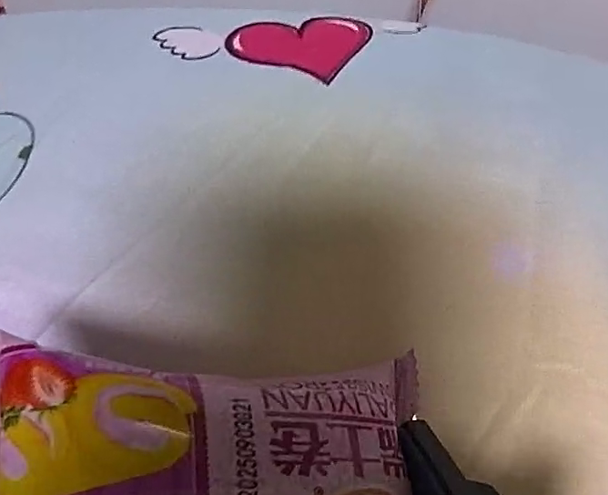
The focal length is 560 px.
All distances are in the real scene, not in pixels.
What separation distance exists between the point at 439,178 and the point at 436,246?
0.026 m

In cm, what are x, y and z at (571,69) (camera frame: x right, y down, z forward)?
(11.5, -7.4, 20.9)

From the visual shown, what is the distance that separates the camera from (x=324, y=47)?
0.209 m

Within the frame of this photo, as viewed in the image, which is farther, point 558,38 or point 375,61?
point 558,38

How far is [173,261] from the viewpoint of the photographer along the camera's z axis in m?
0.158

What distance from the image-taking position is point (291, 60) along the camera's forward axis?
0.205 m

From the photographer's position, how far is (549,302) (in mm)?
152

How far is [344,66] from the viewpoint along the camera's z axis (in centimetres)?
20.3

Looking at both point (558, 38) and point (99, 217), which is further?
point (558, 38)

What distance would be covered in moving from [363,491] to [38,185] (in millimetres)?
144

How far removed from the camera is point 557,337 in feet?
0.478

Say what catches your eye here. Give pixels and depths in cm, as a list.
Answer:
- cartoon-printed cloth [377, 105]: 19.2 cm
- pink wrapped cake roll [195, 469]: 8.7 cm

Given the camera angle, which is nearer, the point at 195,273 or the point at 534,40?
the point at 195,273

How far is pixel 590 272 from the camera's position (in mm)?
157

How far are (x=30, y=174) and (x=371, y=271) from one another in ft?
0.392

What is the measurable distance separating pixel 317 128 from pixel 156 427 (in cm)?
12.2

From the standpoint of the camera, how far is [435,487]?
0.300ft

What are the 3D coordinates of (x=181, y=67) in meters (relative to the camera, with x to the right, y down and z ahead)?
(-0.045, -0.069, 0.204)
